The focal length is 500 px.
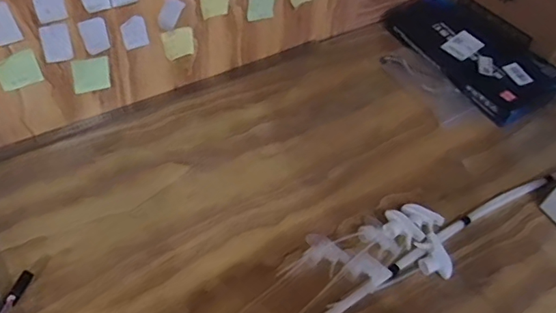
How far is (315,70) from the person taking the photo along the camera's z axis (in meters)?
1.330

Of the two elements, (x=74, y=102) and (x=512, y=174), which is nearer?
(x=74, y=102)

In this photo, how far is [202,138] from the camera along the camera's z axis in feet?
4.101

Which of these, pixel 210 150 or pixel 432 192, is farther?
pixel 210 150

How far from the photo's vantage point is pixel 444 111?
1301 mm

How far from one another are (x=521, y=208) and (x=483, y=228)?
0.361 ft

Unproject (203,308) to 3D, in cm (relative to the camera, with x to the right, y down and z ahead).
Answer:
(-13.6, 27.9, 94.0)

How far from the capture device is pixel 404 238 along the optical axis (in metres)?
0.988

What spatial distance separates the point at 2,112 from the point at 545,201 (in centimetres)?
116.3

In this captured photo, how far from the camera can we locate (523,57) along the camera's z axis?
52.59 inches

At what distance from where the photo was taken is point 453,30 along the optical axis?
53.88 inches

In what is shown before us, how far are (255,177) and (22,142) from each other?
523 mm

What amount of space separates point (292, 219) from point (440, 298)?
0.315 m

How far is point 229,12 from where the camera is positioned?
3.758ft

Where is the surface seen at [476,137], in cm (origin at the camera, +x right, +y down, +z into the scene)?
(50.9, -4.9, 125.7)

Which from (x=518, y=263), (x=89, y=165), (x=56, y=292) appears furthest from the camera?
(x=89, y=165)

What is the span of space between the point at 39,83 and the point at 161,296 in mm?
502

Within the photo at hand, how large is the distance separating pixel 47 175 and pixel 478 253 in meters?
0.949

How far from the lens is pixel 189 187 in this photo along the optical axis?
1142 millimetres

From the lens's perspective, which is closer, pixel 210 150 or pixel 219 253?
pixel 219 253

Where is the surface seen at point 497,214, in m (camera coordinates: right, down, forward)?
(0.478, 0.125, 1.076)

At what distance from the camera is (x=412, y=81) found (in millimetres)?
1342

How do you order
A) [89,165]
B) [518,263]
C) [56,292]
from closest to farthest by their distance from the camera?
[56,292], [518,263], [89,165]
